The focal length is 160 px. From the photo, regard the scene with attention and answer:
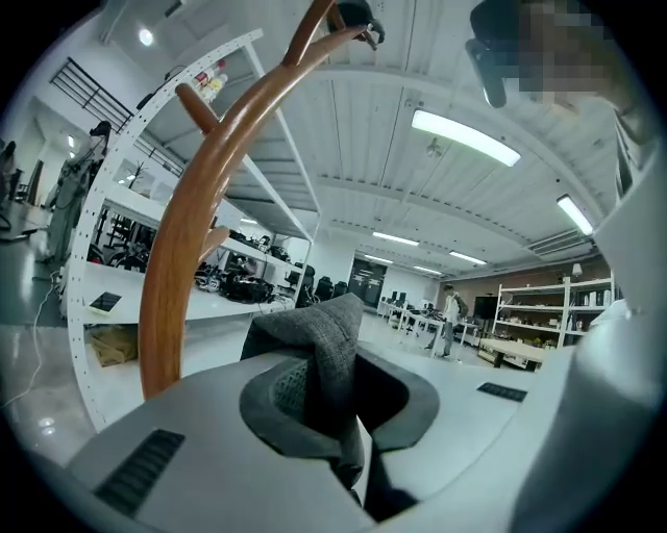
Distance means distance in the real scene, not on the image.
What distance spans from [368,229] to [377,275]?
7.035 feet

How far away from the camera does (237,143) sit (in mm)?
84

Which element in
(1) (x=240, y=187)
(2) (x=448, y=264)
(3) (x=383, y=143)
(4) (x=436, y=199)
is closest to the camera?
(1) (x=240, y=187)

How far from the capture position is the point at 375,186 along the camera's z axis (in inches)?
105.26

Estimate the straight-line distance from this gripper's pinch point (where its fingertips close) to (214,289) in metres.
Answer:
1.21

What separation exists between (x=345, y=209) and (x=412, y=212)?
1.64 m

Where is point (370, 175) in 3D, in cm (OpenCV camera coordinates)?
(65.2, -156.5, 245.6)

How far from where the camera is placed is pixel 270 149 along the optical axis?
3.475 feet

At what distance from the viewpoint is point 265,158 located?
1186 mm

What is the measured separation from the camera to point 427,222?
3312 mm

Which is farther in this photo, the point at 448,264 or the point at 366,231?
the point at 448,264

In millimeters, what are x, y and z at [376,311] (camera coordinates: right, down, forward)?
(1739, 1807, 5959)

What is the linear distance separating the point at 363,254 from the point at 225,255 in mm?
4338

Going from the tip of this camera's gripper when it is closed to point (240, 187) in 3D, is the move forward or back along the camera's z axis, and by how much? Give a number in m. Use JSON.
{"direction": "forward", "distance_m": 0.880}

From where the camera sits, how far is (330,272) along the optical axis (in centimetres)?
559.4

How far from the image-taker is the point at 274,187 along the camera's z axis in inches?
66.66

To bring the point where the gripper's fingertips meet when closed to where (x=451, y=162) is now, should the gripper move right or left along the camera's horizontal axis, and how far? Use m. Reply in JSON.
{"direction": "right", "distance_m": 1.612}

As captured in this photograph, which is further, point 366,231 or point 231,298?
point 366,231

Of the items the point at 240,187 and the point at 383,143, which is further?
the point at 383,143

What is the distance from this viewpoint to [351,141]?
1.85 m

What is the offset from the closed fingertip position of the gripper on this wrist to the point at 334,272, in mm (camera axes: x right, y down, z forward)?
(43, 166, 5475)

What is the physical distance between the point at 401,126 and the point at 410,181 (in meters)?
0.94

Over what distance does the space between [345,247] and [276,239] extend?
3.65m

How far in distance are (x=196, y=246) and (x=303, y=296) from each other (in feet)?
7.17

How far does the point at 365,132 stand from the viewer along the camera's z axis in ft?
5.43

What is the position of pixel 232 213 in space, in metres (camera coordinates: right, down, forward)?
(-2.510, -1.319, 3.490)

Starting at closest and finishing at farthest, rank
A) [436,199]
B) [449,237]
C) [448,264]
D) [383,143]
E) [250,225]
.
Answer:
[383,143], [436,199], [449,237], [250,225], [448,264]
